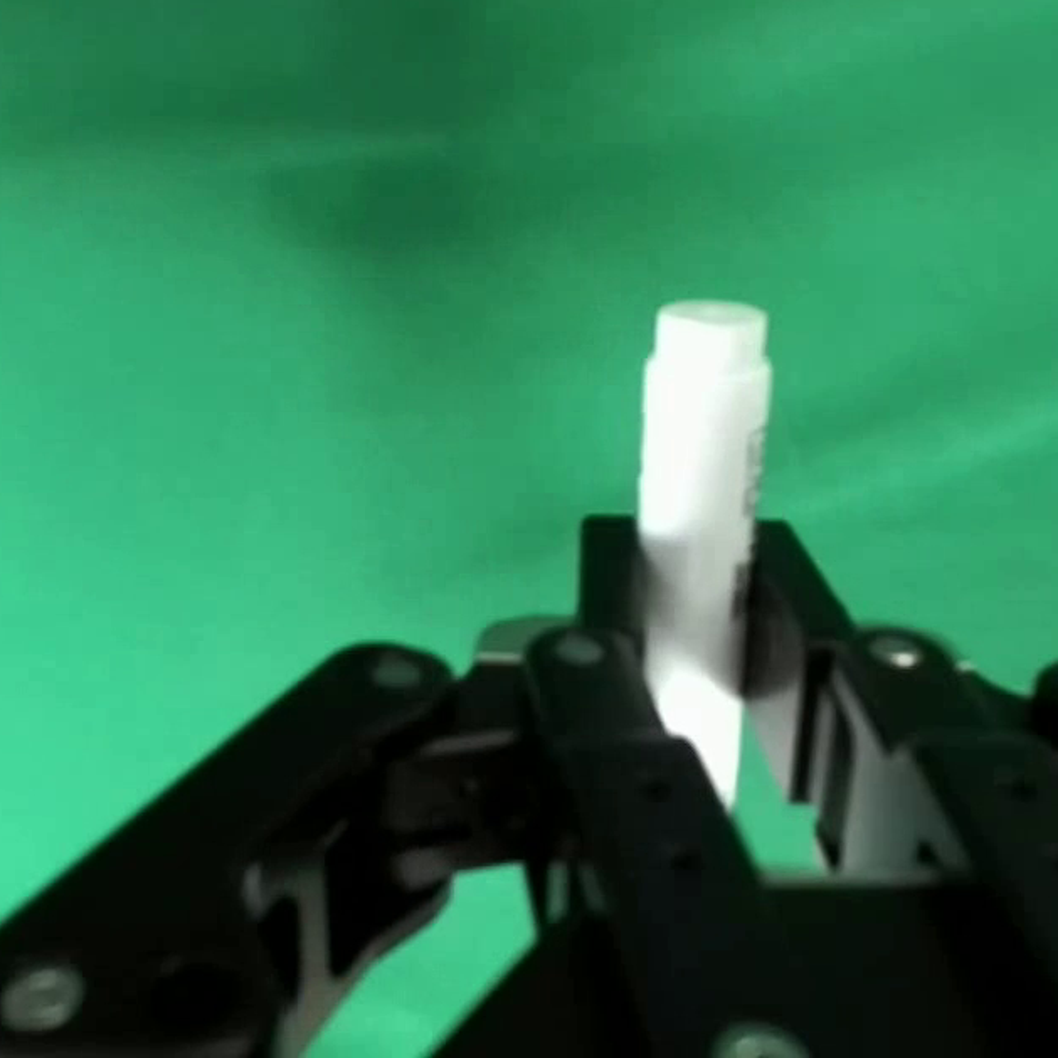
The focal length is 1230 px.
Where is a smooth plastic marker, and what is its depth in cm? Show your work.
Pixel: (708, 370)
Edge pixels: (641, 547), (750, 553)
Size in the image = sqrt((750 - 641)**2 + (553 - 547)**2) = 109 px
Real size ~ 1.4 cm
Distance = focal length * real size / size in the image = 1230 * 1.4 / 109 = 15.8 cm
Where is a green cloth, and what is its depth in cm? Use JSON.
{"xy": [51, 227], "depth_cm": 23.6}
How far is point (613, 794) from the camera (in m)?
0.10
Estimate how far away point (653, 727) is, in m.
0.11
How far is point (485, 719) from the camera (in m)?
0.12
